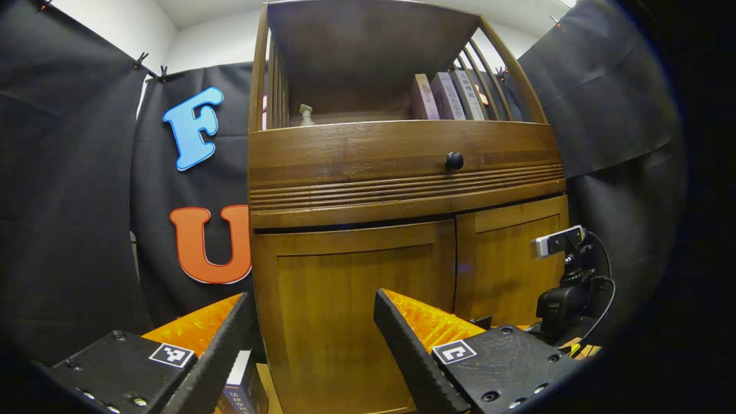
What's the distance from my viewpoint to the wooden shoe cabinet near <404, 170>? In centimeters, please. 27.3 cm
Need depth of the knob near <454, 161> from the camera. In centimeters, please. 27.0 cm
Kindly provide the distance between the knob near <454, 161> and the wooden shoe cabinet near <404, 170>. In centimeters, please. 6.0 cm
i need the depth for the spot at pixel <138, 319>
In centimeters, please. 43.1 cm
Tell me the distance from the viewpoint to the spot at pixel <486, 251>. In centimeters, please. 29.0 cm
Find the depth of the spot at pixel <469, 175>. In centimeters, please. 28.5 cm
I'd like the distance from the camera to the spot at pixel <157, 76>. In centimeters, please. 56.8 cm
